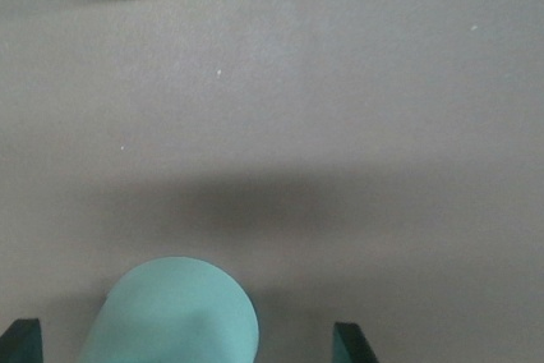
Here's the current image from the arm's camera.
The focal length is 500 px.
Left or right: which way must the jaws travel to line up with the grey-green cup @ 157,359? Left for the grey-green cup @ 157,359.
